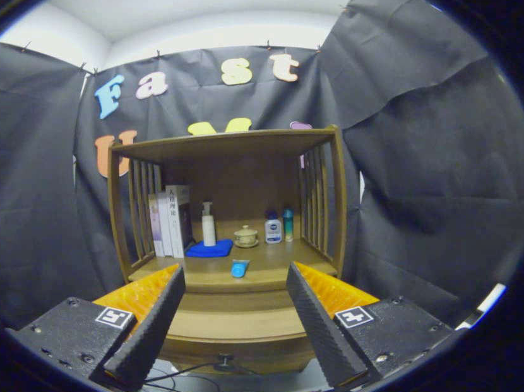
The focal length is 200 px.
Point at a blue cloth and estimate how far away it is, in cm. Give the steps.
Location: (198, 251)
Endpoints: (186, 251), (232, 247)
Apparent span = sqrt((232 - 186)**2 + (251 - 247)**2) = 46 px
Real span ~ 15.4 cm
Depth = focal length * real span / apparent span = 200 * 15.4 / 46 = 67.0 cm
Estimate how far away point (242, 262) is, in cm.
52.4
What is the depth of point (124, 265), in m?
0.423
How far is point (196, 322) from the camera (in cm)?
39.2
